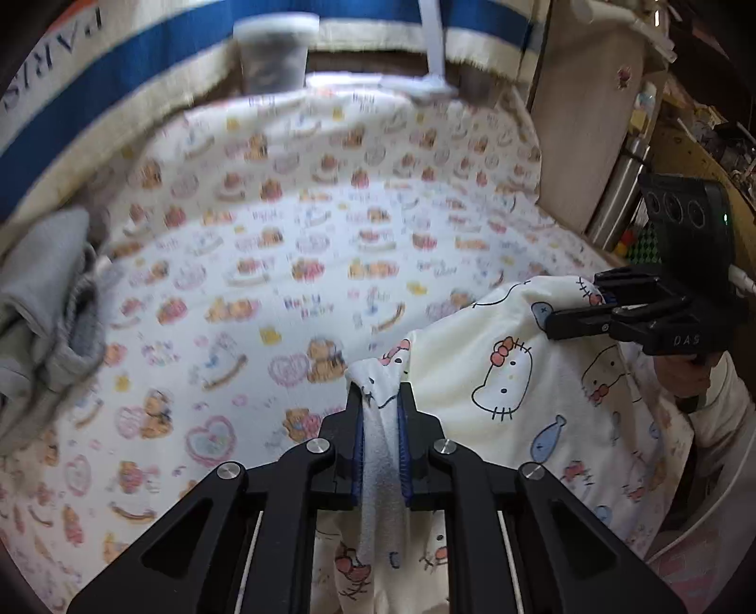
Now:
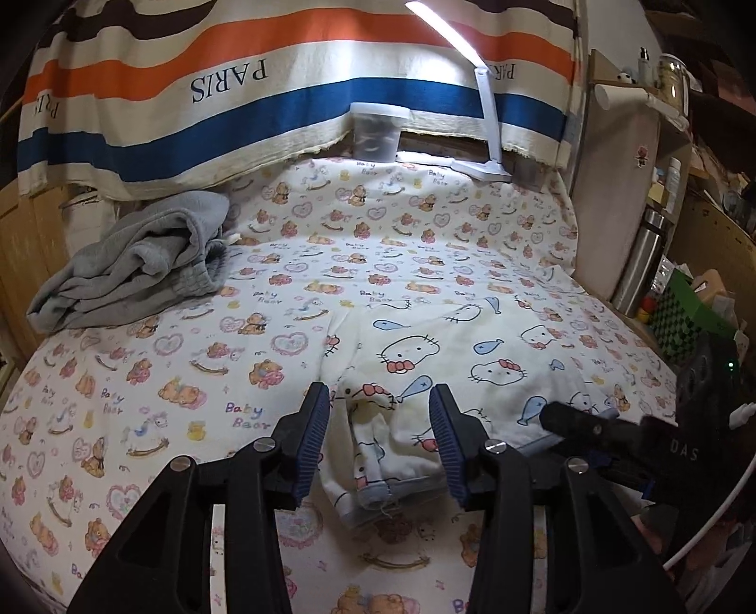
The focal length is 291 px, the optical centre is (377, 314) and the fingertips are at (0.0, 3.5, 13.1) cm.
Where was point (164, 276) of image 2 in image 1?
[30, 388]
